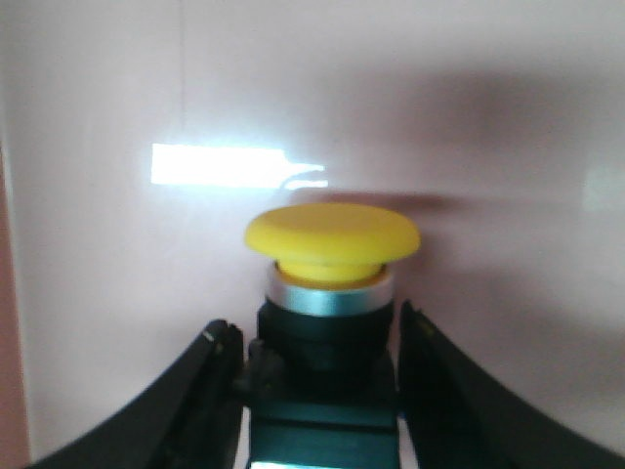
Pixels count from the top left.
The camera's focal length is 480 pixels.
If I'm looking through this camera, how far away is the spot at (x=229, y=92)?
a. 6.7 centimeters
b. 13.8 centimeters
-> b. 13.8 centimeters
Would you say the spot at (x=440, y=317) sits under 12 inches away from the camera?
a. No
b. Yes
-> b. Yes
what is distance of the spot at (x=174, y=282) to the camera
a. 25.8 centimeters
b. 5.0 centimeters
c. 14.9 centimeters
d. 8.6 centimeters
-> c. 14.9 centimeters
